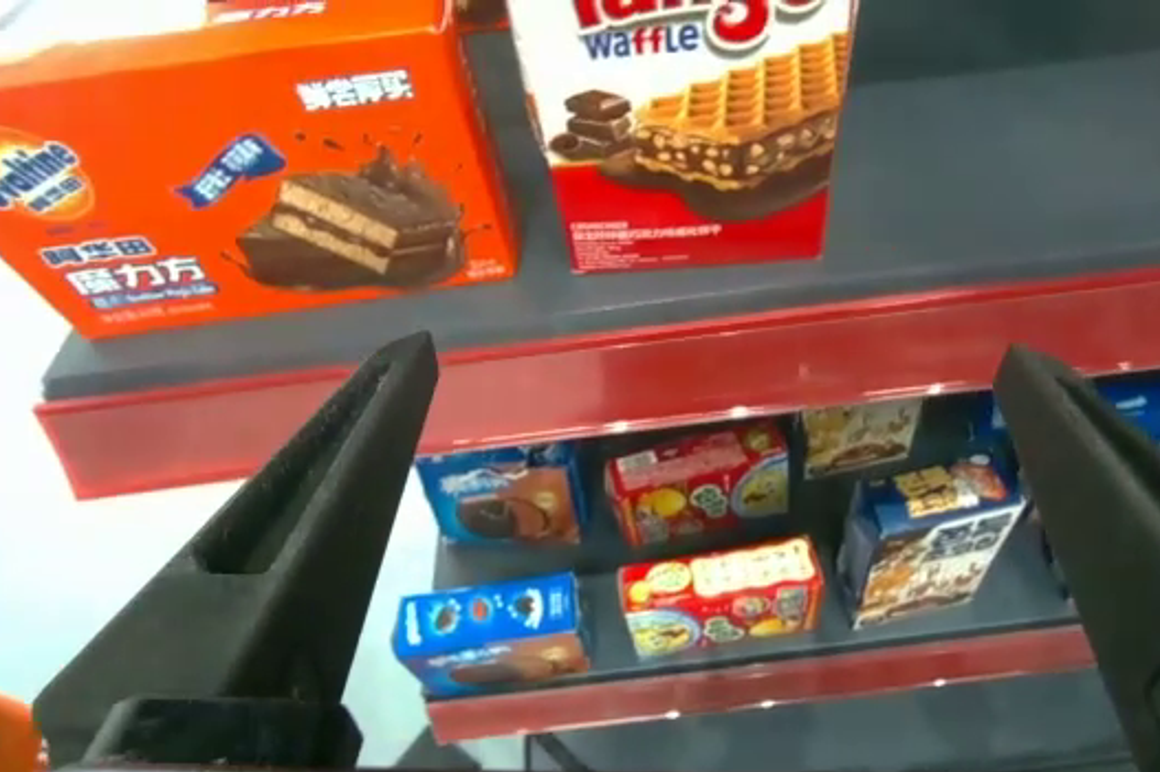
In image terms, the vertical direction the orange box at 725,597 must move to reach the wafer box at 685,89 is up.
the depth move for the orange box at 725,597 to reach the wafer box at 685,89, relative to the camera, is closer
